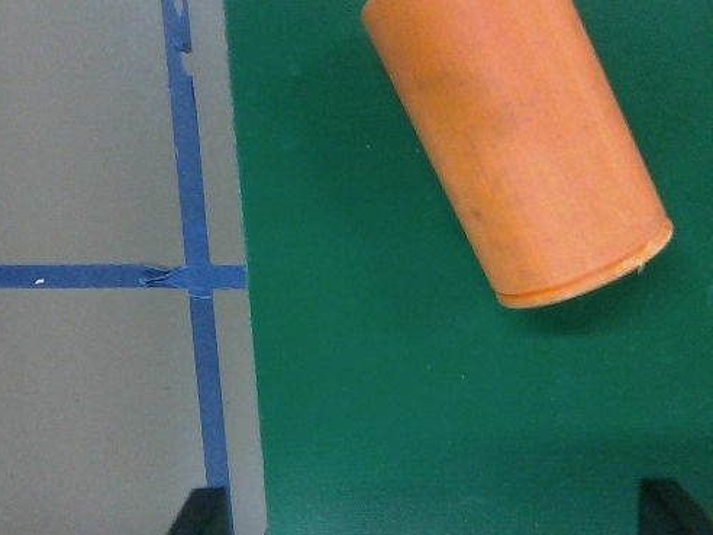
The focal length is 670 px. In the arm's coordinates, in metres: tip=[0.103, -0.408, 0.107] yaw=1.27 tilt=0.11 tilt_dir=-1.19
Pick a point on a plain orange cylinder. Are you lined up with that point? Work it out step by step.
Plain orange cylinder: pixel (478, 34)
Spot straight below the gripper: (432, 430)
Offset right in the image ≈ 0.012 m
Offset up in the image ≈ 0.107 m
Image right, in the arm's axes = (cos(yaw), sin(yaw)) = (cos(1.27), sin(1.27)) = (0.296, 0.955)
Image up, in the arm's axes = (-sin(yaw), cos(yaw)) = (-0.955, 0.296)
Move = offset right × image right + offset up × image up = 0.012 × (0.296, 0.955) + 0.107 × (-0.955, 0.296) = (-0.099, 0.043) m
Goal = tip + move = (0.103, -0.408) + (-0.099, 0.043) = (0.004, -0.365) m
Length of the move = √((-0.099)² + 0.043²) = 0.108 m
Lined up (within 0.02 m)? 0.108 ≥ 0.02, so no
